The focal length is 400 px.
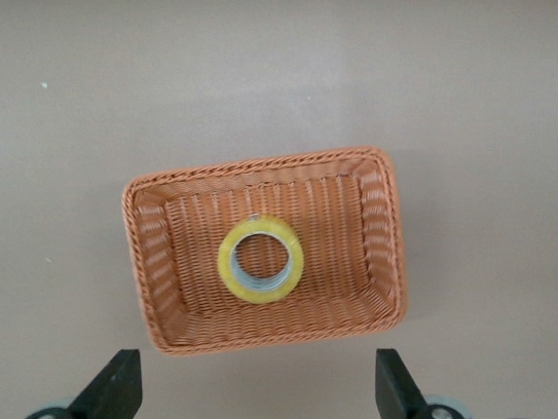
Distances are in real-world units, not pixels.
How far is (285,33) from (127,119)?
9.50 inches

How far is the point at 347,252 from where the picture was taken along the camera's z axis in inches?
22.19

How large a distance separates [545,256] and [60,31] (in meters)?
0.744

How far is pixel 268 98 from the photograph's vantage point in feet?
1.766

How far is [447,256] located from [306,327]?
0.748ft

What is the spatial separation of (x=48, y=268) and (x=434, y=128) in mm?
578

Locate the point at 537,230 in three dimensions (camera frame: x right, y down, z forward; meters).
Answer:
(0.374, 0.031, 0.565)

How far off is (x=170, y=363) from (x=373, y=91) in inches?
19.04

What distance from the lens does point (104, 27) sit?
524mm

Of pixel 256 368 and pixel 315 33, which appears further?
pixel 256 368

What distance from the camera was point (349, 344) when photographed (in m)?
0.584

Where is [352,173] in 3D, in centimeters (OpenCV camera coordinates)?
(10.0, -4.9, 53.8)

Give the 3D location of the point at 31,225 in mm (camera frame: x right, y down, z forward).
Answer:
(-348, 23, 561)

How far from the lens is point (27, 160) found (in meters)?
0.549

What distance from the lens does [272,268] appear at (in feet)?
1.868

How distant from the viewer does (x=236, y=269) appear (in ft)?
1.766

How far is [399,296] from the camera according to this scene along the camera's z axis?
50.9cm

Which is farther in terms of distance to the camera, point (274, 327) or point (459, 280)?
point (459, 280)

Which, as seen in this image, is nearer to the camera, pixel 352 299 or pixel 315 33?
pixel 315 33

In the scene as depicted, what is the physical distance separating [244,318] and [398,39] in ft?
1.426

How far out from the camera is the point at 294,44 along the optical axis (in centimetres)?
52.8
